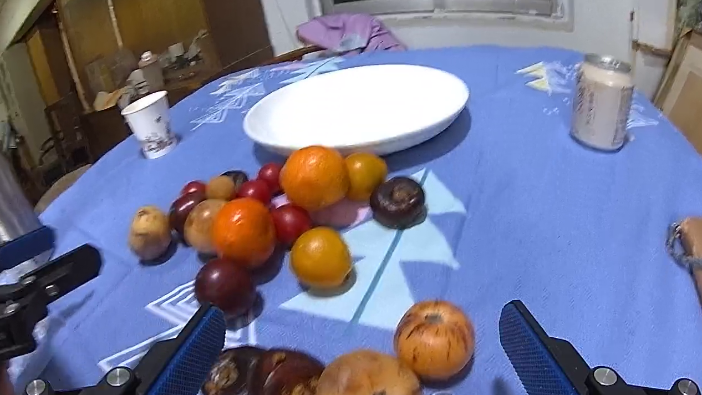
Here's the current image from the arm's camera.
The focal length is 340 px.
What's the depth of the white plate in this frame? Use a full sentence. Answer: From where the picture was taken, the white plate is about 0.412 meters away.
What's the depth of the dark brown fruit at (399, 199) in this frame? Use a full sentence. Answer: From where the picture was taken, the dark brown fruit at (399, 199) is about 0.241 meters away.
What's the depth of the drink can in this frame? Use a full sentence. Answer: From where the picture was taken, the drink can is about 0.256 meters away.
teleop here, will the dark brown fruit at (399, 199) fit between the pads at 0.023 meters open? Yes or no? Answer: no
